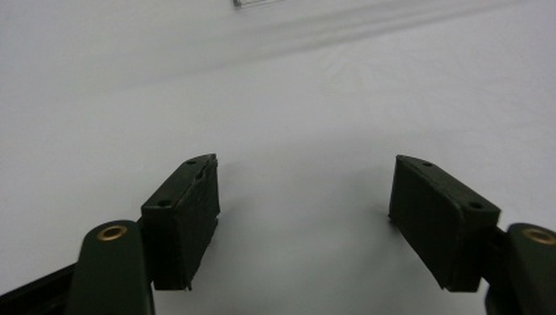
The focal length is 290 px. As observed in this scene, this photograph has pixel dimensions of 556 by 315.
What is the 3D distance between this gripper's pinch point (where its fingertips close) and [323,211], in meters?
0.019

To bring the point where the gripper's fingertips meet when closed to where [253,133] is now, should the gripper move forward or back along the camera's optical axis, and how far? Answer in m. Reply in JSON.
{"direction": "forward", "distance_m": 0.025}

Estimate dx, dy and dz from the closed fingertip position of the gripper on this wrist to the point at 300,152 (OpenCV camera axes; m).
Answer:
(0.001, -0.010, 0.019)

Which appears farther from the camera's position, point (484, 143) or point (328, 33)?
point (328, 33)

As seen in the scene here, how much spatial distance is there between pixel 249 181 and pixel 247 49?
0.082 meters

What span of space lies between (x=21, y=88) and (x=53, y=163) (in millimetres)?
56

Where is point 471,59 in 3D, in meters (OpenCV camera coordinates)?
(0.107, -0.054, 0.156)

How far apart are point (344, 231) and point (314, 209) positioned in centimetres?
1.5

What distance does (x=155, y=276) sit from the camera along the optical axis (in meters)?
0.069

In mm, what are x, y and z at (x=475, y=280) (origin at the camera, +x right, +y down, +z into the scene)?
(47, 29, 68)

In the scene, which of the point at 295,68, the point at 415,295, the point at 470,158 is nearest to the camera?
the point at 415,295

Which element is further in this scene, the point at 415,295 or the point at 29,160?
the point at 29,160

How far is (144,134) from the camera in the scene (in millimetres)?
138

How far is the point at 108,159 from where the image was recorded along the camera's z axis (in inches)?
5.22

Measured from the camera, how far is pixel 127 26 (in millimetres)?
174

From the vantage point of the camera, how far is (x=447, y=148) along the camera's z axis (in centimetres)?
13.1

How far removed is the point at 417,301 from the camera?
104 mm

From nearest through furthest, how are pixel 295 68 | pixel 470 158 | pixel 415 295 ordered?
1. pixel 415 295
2. pixel 470 158
3. pixel 295 68

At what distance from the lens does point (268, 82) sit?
0.499 feet

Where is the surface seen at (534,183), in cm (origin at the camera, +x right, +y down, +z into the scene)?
(11.0, 1.1, 12.1)

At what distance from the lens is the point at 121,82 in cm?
15.3

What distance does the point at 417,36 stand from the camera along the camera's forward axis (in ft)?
0.540

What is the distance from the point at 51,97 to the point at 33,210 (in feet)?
0.205

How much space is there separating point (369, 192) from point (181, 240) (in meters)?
0.084

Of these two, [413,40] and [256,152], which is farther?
[413,40]

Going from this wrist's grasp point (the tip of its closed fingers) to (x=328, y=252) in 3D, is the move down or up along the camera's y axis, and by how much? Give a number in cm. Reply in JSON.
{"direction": "down", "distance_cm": 3.0}

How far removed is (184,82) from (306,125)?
0.231ft
